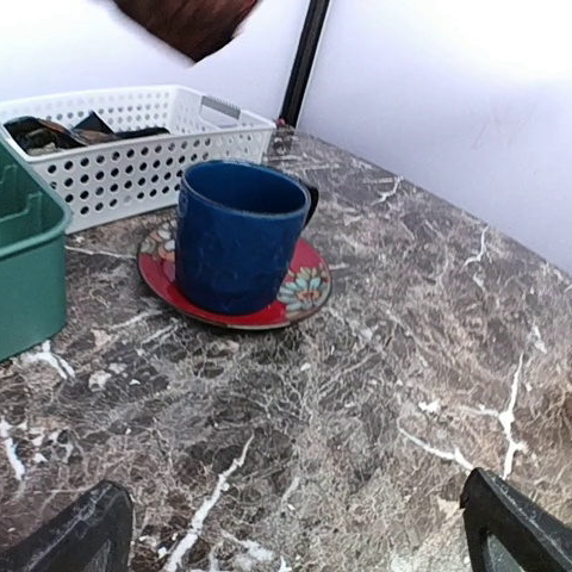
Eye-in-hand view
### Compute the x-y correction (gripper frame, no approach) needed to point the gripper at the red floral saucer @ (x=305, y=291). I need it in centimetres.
right by 1.0 and down by 4.9

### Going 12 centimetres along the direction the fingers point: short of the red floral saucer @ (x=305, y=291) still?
Yes.

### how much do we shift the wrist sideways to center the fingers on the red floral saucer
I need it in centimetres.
right by 1.0

